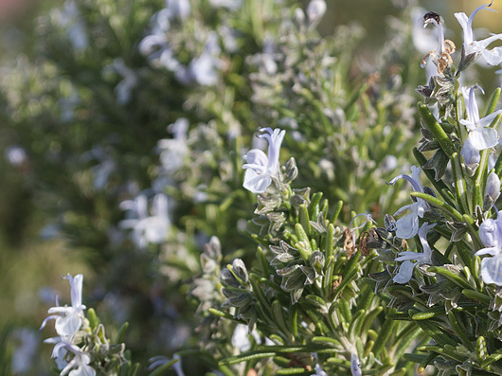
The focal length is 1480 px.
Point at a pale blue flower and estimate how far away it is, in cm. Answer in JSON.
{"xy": [496, 251], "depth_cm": 36.7}
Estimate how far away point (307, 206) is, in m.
0.370
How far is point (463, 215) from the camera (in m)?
0.368
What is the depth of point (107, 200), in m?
0.388
